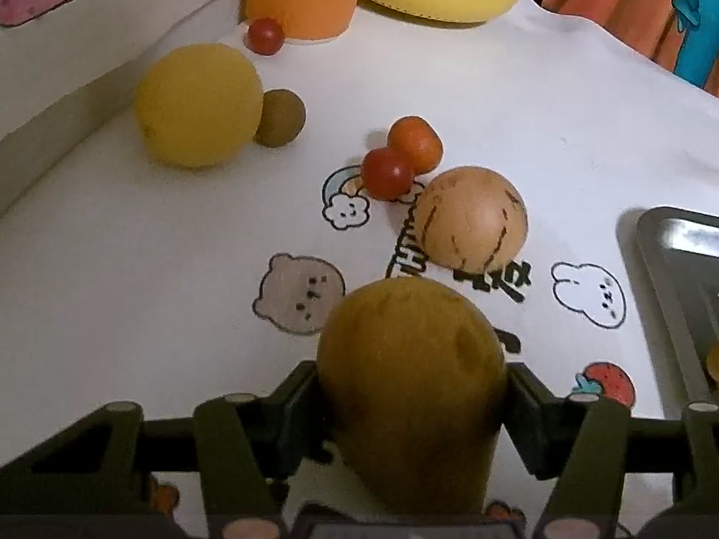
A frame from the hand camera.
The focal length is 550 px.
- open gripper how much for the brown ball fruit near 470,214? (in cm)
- 4.6 cm.
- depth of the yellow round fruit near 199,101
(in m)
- 0.212 m.
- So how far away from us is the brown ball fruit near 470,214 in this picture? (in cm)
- 21.6 cm.
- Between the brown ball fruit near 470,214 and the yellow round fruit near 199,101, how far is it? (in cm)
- 12.2 cm.
